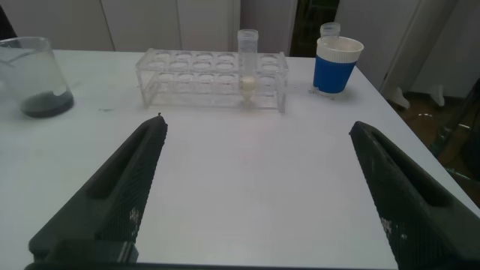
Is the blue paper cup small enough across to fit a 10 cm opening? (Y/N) Y.
